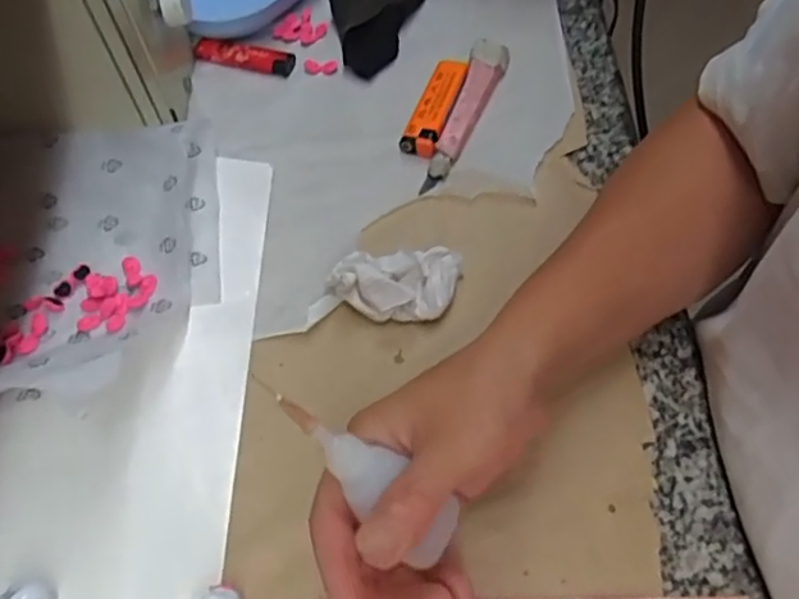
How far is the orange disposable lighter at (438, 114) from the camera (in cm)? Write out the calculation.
Opposite edges: (453, 59), (414, 154)
Physical size across the view ≈ 6.9 cm
Size in the image = √((453 − 414)² + (154 − 59)²) = 103 px
Focal length ≈ 730 px
Depth = focal length × physical size / size in the image = 730 × 6.9 / 103 = 48.9 cm
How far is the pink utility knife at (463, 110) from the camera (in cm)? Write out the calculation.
Opposite edges: (489, 40), (433, 188)
Physical size across the view ≈ 10.5 cm
Size in the image = √((489 − 433)² + (188 − 40)²) = 158 px
Depth = focal length × physical size / size in the image = 730 × 10.5 / 158 = 48.5 cm
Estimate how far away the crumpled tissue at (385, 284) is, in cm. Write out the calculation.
Opposite edges: (325, 284), (461, 276)
Physical size across the view ≈ 7.7 cm
Size in the image = √((461 − 325)² + (284 − 276)²) = 136 px
Depth = focal length × physical size / size in the image = 730 × 7.7 / 136 = 41.3 cm
